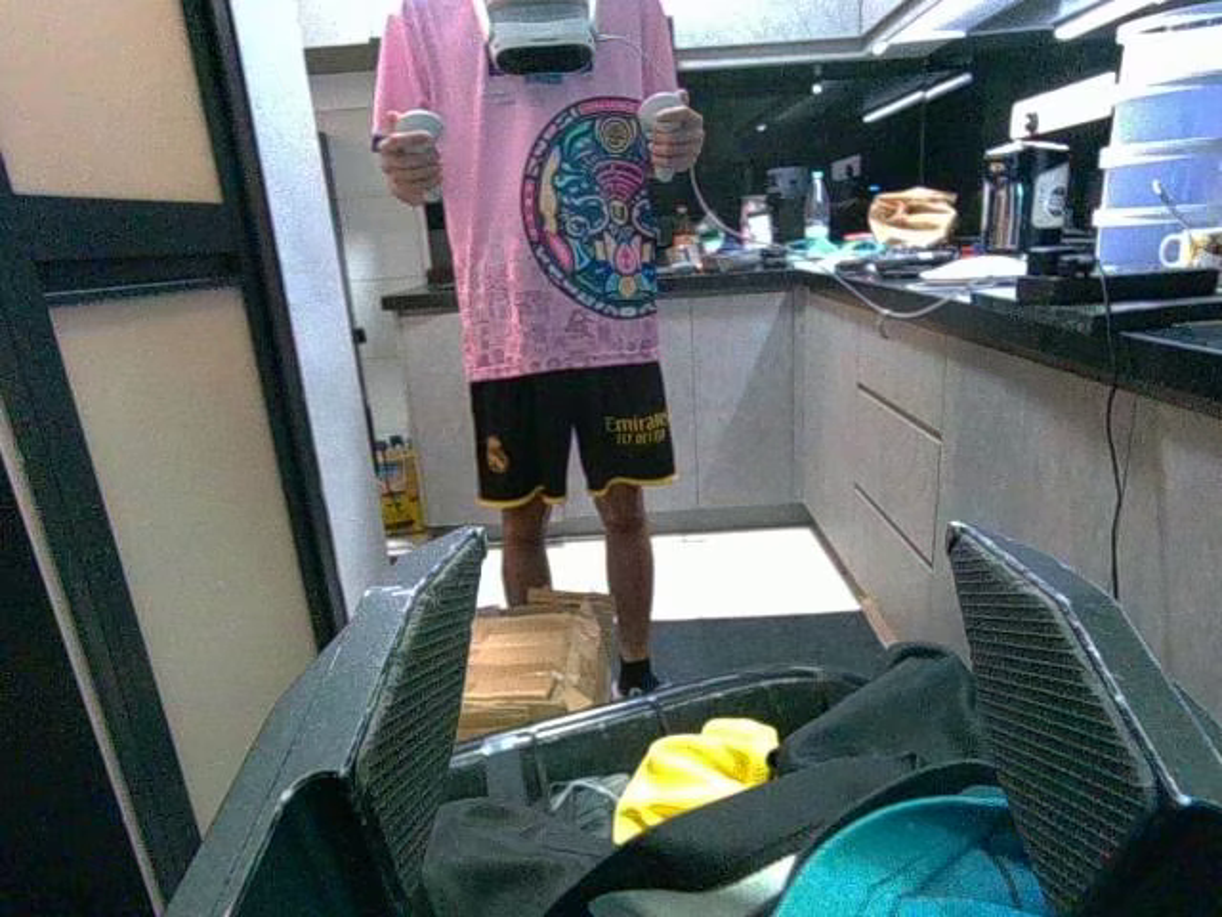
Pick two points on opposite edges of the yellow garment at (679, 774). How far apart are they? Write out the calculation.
Physical size ≈ 7.7 cm
Opposite edges: (620, 800), (777, 733)
Size in the image = sqrt((777 - 620)^2 + (800 - 733)^2) = 171 px
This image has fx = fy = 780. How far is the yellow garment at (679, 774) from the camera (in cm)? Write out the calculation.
Depth = focal length * physical size / size in the image = 780 * 7.7 / 171 = 35.1 cm
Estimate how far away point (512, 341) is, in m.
1.25
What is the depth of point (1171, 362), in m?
0.77
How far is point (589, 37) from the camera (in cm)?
115.2
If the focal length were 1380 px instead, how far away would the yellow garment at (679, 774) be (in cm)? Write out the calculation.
Depth = focal length * physical size / size in the image = 1380 * 7.7 / 171 = 62.1 cm
